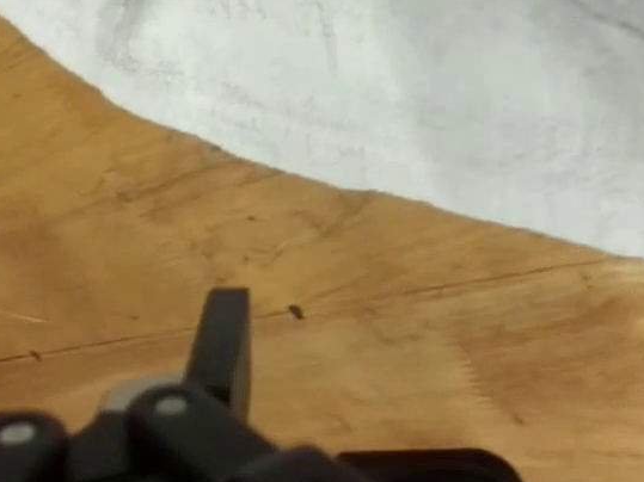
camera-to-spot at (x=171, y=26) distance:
0.23 metres
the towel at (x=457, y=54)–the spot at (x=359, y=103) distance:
0.03 metres
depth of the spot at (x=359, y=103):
0.22 metres
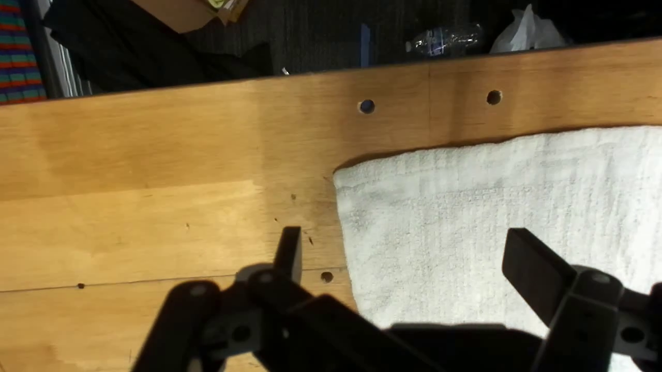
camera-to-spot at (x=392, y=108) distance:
0.25 metres
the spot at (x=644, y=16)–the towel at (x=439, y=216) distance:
0.72 metres
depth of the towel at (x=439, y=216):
0.27 metres
